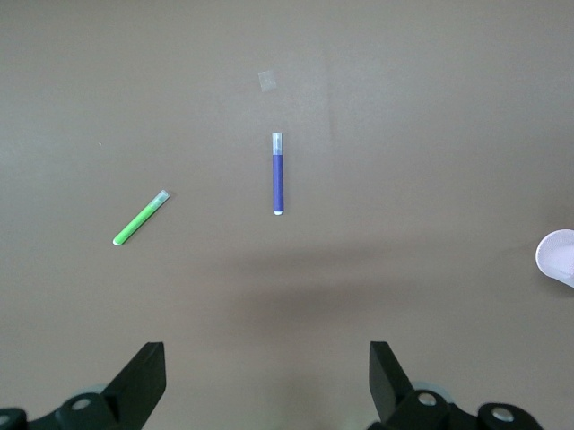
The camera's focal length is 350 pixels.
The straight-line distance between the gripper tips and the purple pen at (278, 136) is 438 millimeters.
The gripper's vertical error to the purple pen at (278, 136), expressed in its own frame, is 159 millimeters up.
